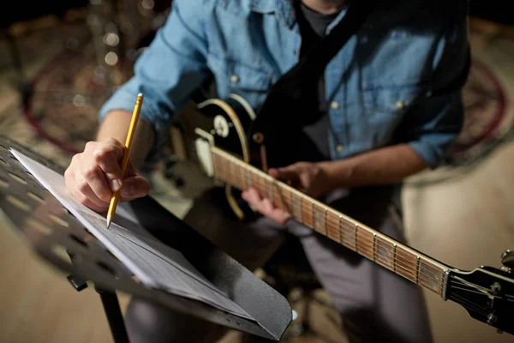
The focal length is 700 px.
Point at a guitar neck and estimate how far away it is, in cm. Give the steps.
Pixel: (335, 224)
Opposite edges: (213, 159), (445, 284)
Span in the image = √((445 - 213)² + (284 - 159)²) = 264 px
True span ≈ 38.1 cm
Depth = focal length × true span / span in the image = 700 × 38.1 / 264 = 101.0 cm
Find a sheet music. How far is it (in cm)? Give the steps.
Pixel: (135, 246)
Opposite edges: (10, 150), (252, 318)
Span in the image = √((252 - 10)² + (318 - 150)²) = 295 px
True span ≈ 34.0 cm
Depth = focal length × true span / span in the image = 700 × 34.0 / 295 = 80.7 cm
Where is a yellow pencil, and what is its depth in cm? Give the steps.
Pixel: (126, 156)
Opposite edges: (107, 226), (140, 93)
Span in the image = √((140 - 107)² + (226 - 93)²) = 137 px
True span ≈ 17.0 cm
Depth = focal length × true span / span in the image = 700 × 17.0 / 137 = 86.9 cm
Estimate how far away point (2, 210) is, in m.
0.77
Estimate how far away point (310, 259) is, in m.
1.15
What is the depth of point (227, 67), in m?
1.16
